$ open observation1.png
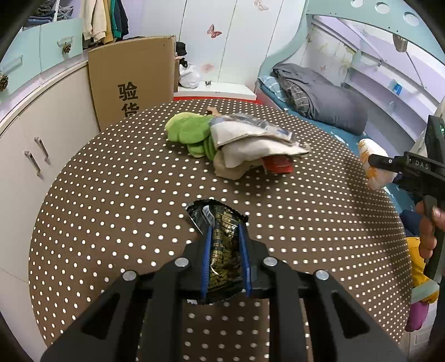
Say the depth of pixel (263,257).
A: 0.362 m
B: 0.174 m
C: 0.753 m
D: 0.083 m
D: 0.083 m
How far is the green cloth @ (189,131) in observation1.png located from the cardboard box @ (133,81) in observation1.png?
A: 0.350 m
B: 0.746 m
B: 0.746 m
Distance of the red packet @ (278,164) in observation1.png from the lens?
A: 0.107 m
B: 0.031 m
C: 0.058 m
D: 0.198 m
D: 0.198 m
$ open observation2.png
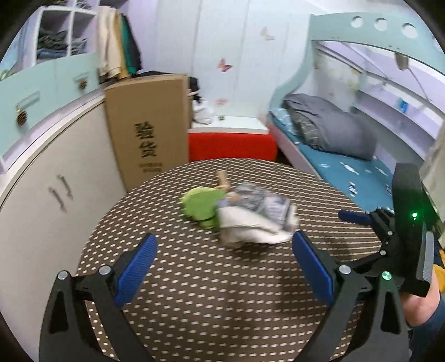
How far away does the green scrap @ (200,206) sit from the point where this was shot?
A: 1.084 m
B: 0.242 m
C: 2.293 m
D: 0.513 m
B: 0.242 m
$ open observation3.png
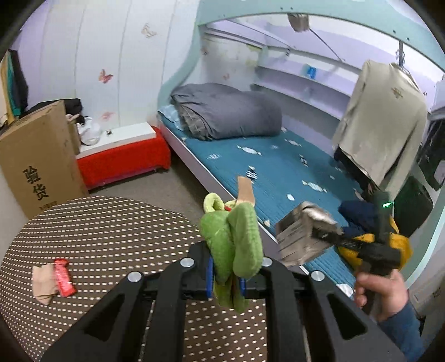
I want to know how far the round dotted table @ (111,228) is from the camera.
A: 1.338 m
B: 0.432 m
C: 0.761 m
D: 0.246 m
D: 0.246 m
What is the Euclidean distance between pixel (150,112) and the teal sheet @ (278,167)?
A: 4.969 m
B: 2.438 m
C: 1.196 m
C: 1.196 m
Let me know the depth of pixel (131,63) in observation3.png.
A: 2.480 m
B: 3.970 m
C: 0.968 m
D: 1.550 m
C: 0.968 m
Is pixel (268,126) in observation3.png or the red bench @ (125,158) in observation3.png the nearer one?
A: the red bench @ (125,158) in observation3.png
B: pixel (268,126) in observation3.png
A: the red bench @ (125,158) in observation3.png
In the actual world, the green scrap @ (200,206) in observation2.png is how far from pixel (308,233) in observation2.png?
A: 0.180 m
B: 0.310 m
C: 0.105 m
A: 0.180 m
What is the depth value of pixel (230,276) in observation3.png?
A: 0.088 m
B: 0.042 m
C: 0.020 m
A: 0.088 m
